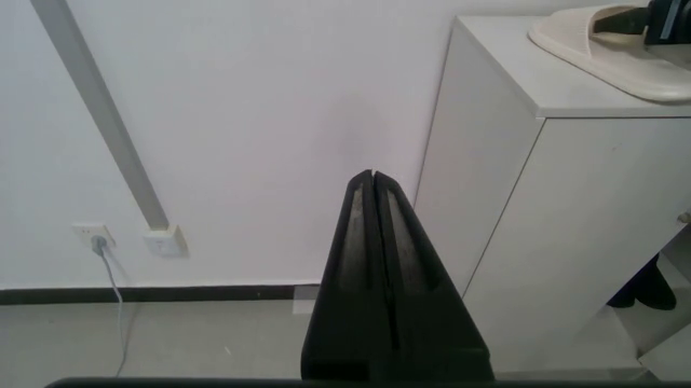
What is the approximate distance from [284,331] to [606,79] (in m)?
0.726

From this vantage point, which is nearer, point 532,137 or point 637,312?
point 532,137

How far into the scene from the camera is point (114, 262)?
0.721 m

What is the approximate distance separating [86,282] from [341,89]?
70.4 cm

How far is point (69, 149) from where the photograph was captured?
0.536 m

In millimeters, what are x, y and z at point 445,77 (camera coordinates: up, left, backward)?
(166, -139, -470)

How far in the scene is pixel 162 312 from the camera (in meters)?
0.799

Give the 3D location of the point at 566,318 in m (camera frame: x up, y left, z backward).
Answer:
(-0.169, -0.321, -0.496)

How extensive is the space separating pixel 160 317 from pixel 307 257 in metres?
0.372

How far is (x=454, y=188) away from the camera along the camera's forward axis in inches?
17.67

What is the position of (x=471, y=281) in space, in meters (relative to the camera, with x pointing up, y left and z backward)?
(-0.094, -0.149, -0.404)

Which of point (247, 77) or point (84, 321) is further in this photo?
point (84, 321)

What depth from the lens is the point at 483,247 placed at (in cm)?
36.9

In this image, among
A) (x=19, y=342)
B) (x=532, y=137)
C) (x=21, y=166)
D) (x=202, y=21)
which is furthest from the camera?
(x=19, y=342)

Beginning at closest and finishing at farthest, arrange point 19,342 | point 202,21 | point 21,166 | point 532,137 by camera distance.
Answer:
point 532,137 → point 202,21 → point 21,166 → point 19,342

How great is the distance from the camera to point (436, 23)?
1.478 ft

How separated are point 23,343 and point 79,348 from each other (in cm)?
12.2

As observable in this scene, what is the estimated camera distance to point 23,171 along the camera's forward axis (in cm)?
56.0

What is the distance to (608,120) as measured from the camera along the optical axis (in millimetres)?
266

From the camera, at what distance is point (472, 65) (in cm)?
38.4

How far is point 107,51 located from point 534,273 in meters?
0.599

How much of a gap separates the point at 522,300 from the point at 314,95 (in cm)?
39.3
